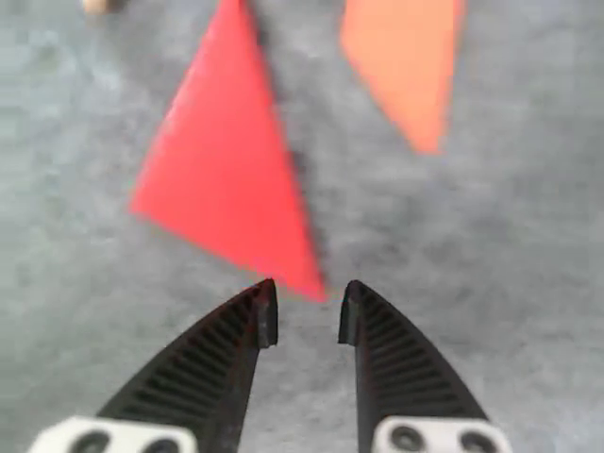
Q: Point (547, 184) is how far from the camera?
A: ~13.6 cm
Q: Camera distance of point (232, 351)?
A: ~9.8 cm
Q: Verify: point (464, 373) has smaller depth from the camera than point (318, 33).
A: no
